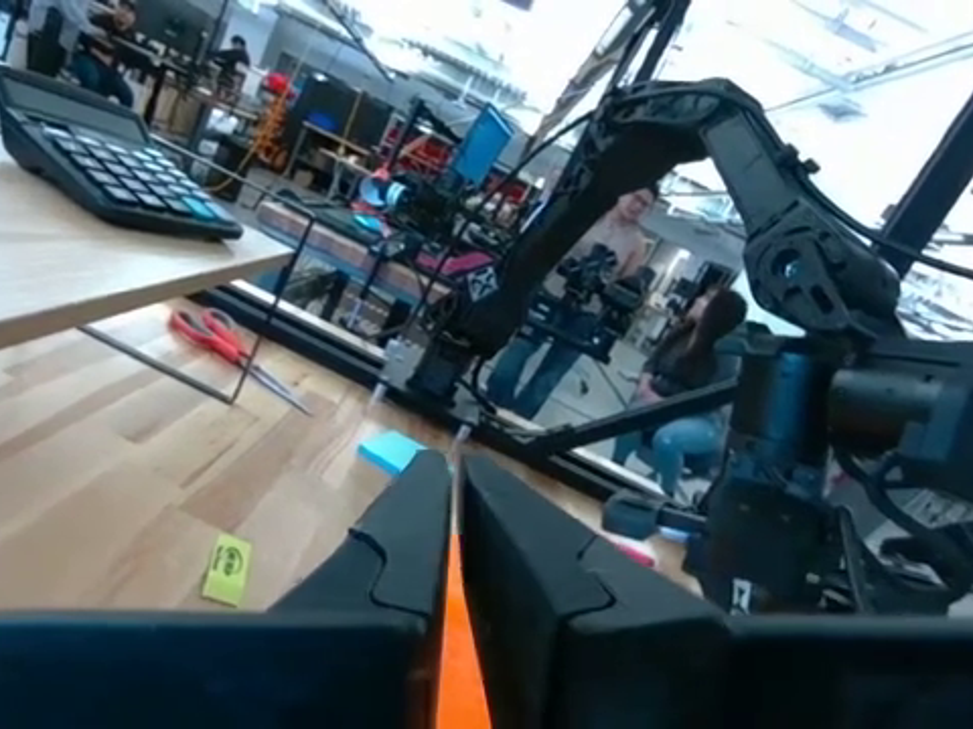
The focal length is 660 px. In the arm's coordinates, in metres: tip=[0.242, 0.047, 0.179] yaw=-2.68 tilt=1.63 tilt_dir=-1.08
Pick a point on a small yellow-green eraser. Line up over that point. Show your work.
Small yellow-green eraser: pixel (230, 557)
Where the gripper would land: below the picture
Offset right in the picture ≈ -0.035 m
Offset up in the picture ≈ 0.232 m
Picture right, in the arm's axes = (cos(yaw), sin(yaw)) = (cos(-2.68), sin(-2.68)) = (-0.895, -0.445)
Picture up, in the arm's axes = (-sin(yaw), cos(yaw)) = (0.445, -0.895)
Move = offset right * picture right + offset up * picture up = -0.035 * (-0.895, -0.445) + 0.232 * (0.445, -0.895) = (0.135, -0.192) m
New position = tip + move = (0.242, 0.047) + (0.135, -0.192) = (0.377, -0.145) m
Length of the move = sqrt(0.135^2 + (-0.192)^2) = 0.235 m
Lined up to begin with (within 0.02 m)? 0.235 >= 0.02, so no
